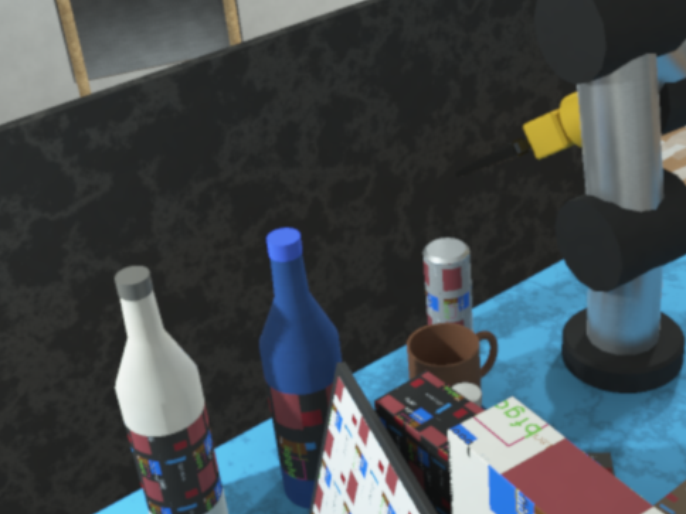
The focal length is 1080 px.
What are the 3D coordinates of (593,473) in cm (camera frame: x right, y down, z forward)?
(15.5, 13.4, 66.7)

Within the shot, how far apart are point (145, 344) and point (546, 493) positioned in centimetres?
42.8

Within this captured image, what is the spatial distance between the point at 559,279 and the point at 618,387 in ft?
0.783

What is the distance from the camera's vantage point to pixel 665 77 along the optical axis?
43.17 inches

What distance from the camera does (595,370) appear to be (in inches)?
46.81

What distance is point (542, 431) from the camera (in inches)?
27.69

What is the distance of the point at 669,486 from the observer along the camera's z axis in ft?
3.516

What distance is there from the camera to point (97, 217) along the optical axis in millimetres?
1388

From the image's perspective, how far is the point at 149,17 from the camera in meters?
2.542

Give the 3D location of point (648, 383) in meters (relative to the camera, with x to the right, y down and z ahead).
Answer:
(0.335, 0.138, 1.183)

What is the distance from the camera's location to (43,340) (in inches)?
55.56

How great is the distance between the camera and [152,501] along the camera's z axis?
1038 mm

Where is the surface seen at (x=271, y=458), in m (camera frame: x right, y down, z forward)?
(-0.077, 0.217, 1.164)

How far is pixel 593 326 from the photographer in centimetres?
120.6
